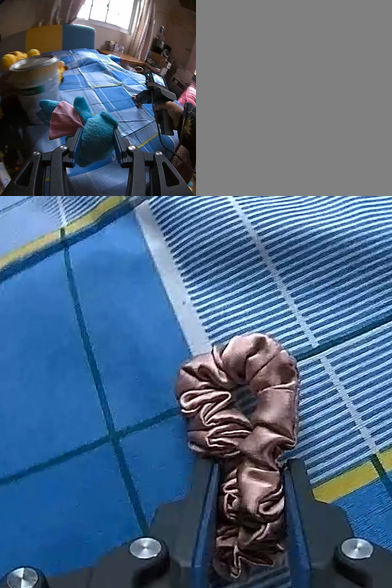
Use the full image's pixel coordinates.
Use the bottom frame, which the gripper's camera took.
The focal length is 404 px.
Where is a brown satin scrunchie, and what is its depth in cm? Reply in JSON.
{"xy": [243, 418], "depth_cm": 12.3}
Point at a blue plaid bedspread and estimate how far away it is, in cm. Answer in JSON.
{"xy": [390, 266], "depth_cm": 15.6}
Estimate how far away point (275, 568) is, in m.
0.113
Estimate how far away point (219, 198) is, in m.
0.174
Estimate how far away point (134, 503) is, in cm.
12.5
